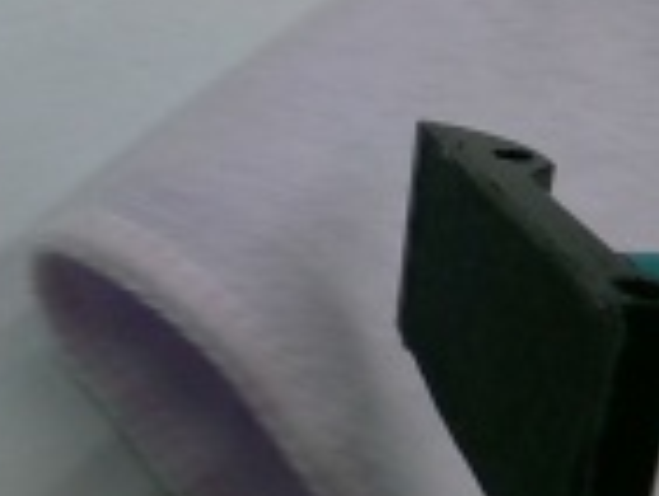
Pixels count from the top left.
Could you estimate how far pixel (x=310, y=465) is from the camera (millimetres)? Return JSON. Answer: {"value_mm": 101}
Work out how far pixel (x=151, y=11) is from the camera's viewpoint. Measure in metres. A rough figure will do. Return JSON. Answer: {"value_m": 0.15}
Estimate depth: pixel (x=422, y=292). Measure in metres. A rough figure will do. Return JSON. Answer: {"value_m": 0.10}
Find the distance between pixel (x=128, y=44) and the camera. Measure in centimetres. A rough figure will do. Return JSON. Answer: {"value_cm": 15}
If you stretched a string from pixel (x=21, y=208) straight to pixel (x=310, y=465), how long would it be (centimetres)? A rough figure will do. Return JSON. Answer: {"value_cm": 5}
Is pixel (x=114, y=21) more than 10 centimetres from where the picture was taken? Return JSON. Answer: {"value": true}
